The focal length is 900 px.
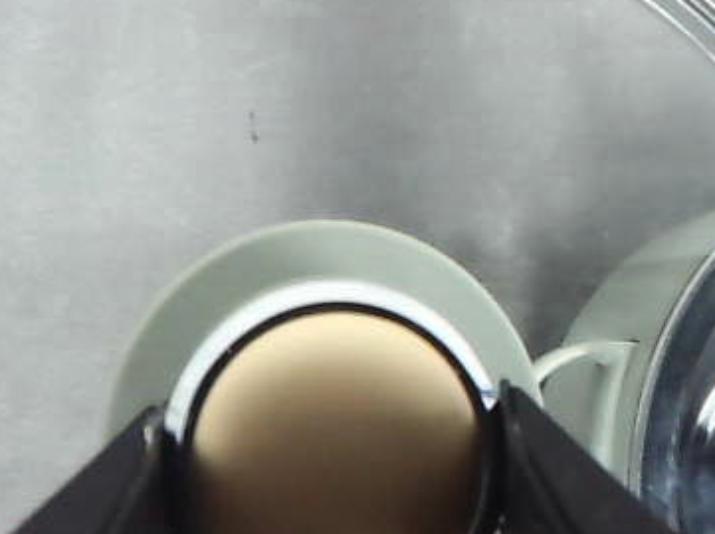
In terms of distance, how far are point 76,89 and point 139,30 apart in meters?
0.043

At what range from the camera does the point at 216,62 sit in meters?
0.441

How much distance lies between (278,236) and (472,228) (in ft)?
0.982

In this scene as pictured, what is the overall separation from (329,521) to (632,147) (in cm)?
36.5

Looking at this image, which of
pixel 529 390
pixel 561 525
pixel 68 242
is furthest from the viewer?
pixel 68 242

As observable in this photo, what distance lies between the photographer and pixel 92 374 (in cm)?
41.3

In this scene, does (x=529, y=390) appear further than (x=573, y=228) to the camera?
No

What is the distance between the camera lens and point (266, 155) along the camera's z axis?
1.419ft

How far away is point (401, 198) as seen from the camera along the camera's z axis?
16.92 inches

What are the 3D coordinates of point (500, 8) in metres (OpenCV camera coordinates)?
(0.072, -0.130, 0.447)

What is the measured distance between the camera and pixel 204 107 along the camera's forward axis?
437mm

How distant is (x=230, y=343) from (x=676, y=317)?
223 mm

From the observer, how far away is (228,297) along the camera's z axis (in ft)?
0.446

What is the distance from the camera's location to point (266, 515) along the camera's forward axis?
0.108 metres

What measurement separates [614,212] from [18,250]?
283mm

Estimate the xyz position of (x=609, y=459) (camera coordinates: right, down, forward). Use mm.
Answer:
(85, 65, 312)

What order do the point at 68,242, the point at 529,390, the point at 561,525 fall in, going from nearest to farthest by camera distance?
the point at 561,525
the point at 529,390
the point at 68,242

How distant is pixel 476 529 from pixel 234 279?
2.03 inches

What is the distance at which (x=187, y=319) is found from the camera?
13.8cm

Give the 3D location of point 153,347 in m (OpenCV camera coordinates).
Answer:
(-0.032, 0.012, 0.141)

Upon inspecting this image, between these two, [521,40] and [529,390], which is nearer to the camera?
[529,390]

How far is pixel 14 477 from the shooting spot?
40.4 cm

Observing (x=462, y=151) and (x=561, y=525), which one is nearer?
(x=561, y=525)
